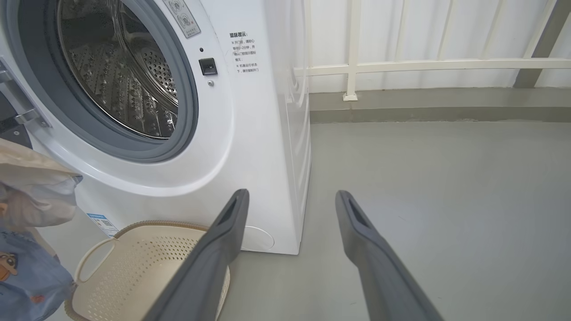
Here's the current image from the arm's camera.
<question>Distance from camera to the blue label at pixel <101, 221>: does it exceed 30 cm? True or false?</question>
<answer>true</answer>
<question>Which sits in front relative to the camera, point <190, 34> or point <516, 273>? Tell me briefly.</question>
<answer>Point <190, 34>.</answer>
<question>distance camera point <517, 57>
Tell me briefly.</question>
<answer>Somewhere near 86.3 cm.</answer>
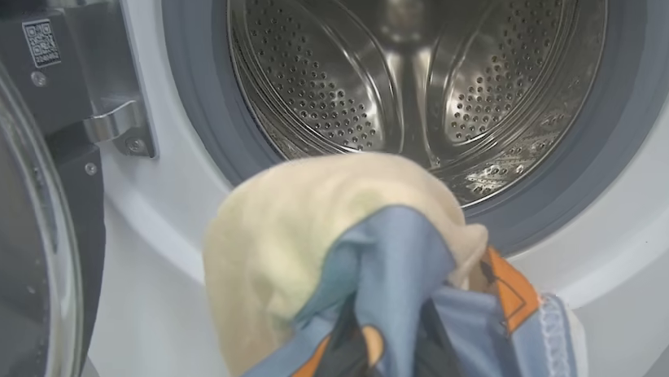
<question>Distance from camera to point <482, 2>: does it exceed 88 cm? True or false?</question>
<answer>false</answer>
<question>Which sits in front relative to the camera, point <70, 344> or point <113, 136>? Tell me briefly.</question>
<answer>Point <70, 344>.</answer>
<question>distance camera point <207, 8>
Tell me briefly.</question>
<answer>Somewhere near 25.4 cm.</answer>
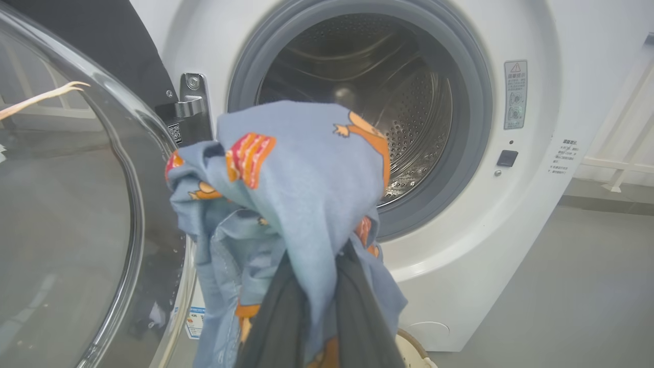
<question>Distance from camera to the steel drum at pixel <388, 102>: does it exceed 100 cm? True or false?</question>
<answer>false</answer>
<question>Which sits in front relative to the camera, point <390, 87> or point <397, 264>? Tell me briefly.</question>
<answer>Point <397, 264>.</answer>
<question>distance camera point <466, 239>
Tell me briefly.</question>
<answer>Somewhere near 38.2 cm.</answer>
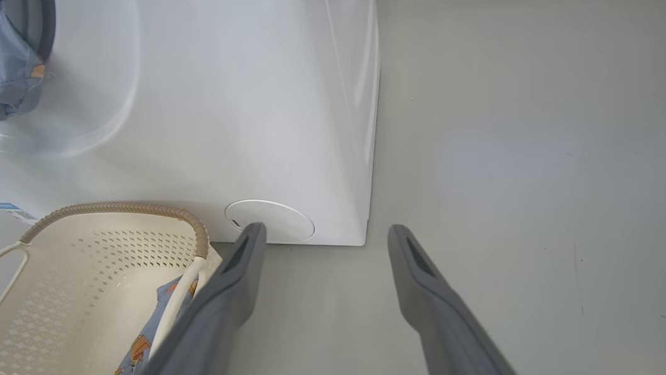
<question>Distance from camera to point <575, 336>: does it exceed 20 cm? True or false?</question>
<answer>true</answer>
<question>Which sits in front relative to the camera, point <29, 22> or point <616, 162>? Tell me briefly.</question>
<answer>Point <29, 22>.</answer>
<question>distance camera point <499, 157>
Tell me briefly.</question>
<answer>Somewhere near 43.3 cm.</answer>
